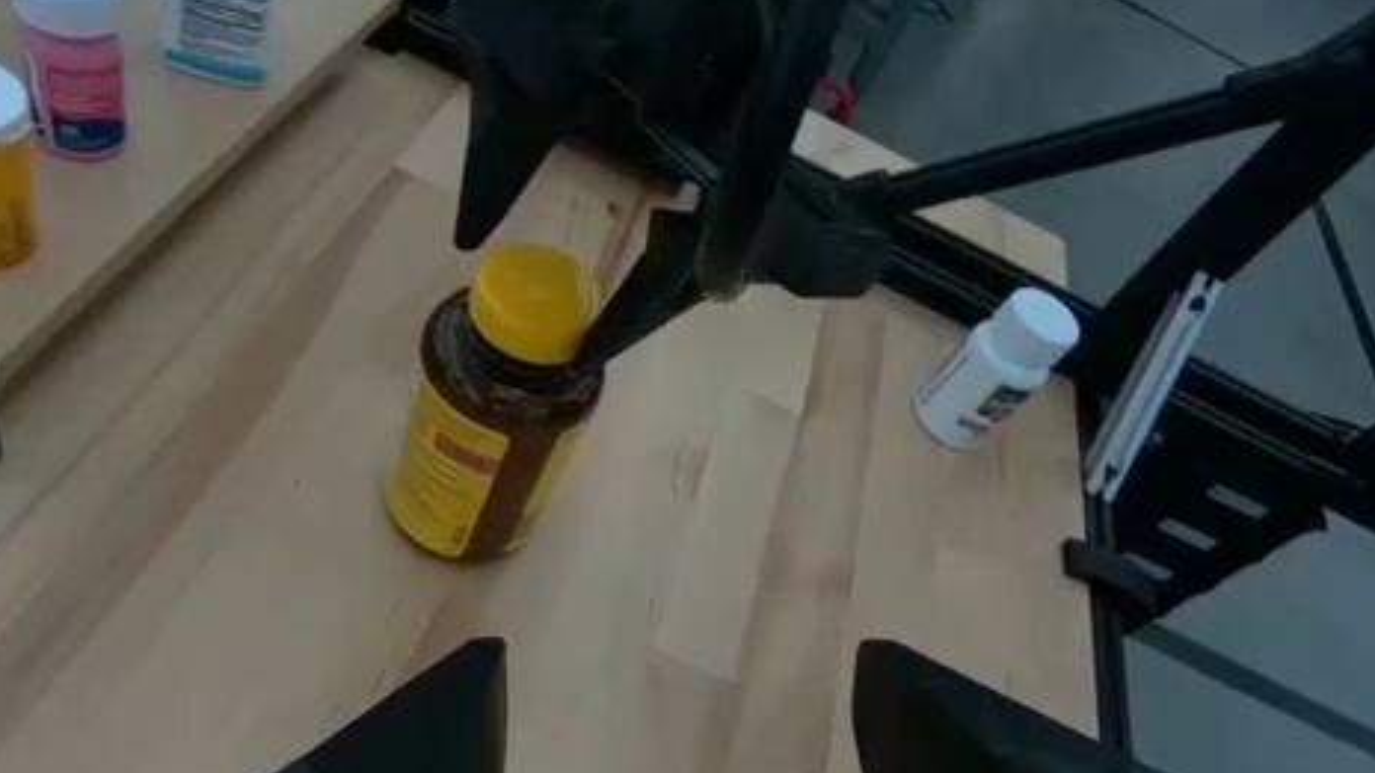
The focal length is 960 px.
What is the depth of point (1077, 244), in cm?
258.9
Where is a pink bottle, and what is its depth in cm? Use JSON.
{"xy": [54, 31], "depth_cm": 37.6}
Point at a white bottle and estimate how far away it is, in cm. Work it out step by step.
Pixel: (991, 377)
Edges: (931, 433), (1061, 303)
Apparent size = sqrt((1061 - 931)^2 + (433 - 303)^2) = 184 px
Real size: about 10.2 cm
Depth = focal length * real size / apparent size = 960 * 10.2 / 184 = 53.2 cm
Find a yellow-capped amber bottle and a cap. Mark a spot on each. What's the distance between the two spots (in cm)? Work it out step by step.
Yellow-capped amber bottle: pixel (502, 392), depth: about 34.3 cm
Cap: pixel (528, 297), depth: about 33.5 cm
Offset in the image plane: about 3.4 cm
Depth offset = 34.3 - 33.5 = 0.8 cm
Distance = sqrt(offset in the image plane^2 + depth offset^2) = sqrt(3.4^2 + 0.8^2) = 3.5 cm
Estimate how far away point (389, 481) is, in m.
0.423
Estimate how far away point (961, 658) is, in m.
0.497
